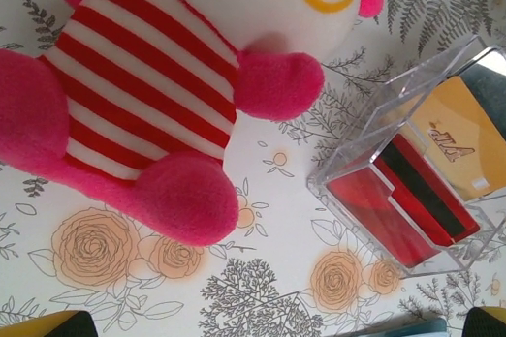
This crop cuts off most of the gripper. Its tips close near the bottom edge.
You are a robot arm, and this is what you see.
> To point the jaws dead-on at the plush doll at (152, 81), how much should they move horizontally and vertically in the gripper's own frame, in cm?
4.6 centimeters to the left and 4.7 centimeters up
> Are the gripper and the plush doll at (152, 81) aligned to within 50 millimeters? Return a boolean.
false
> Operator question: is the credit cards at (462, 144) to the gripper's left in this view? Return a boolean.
false
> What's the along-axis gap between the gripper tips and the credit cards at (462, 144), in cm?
15.4 centimeters
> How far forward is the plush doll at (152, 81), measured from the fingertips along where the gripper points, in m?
0.072 meters
